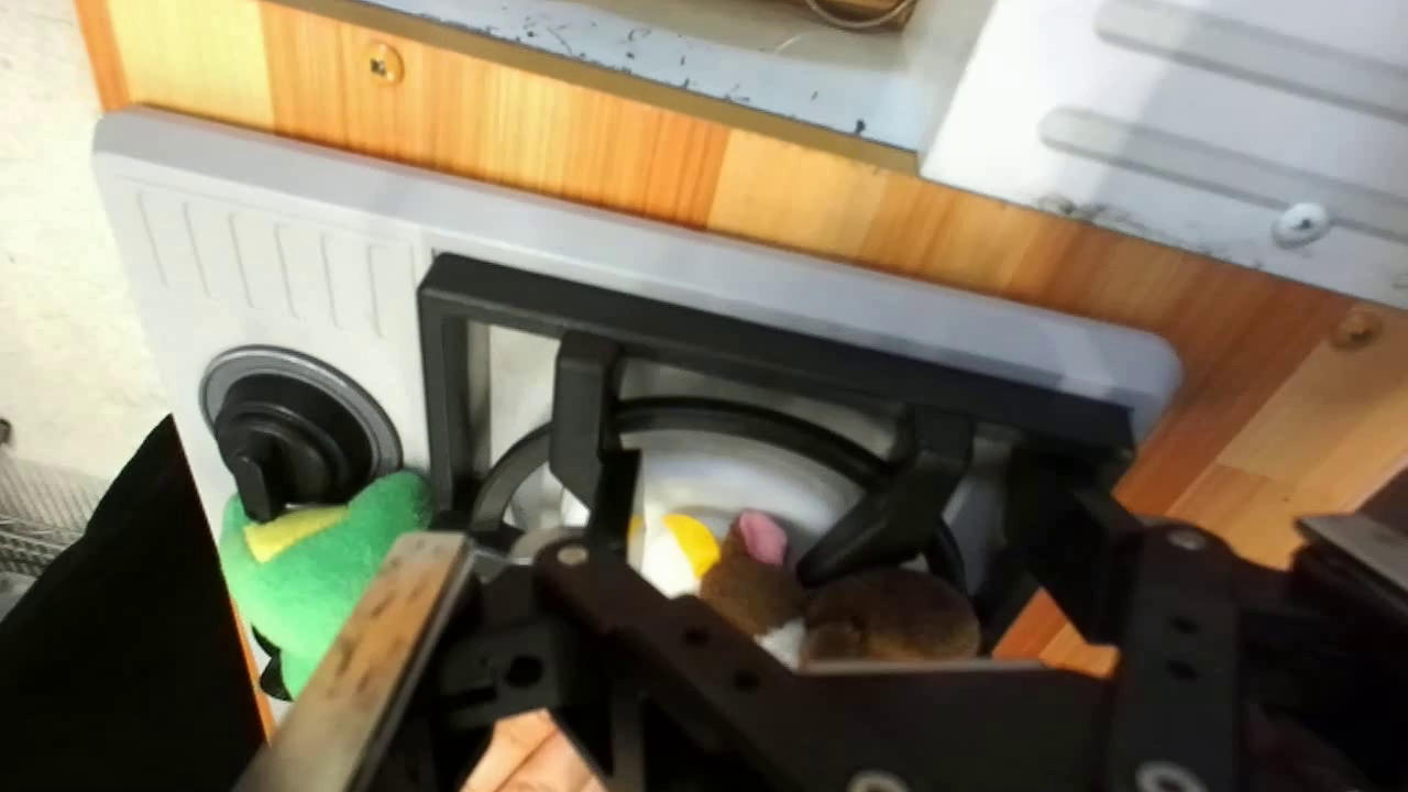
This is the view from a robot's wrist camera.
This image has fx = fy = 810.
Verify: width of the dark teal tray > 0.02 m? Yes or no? There isn't a dark teal tray in this view.
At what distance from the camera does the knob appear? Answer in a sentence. Measured from the camera, the knob is 0.182 m away.
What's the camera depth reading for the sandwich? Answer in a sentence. I don't see a sandwich.
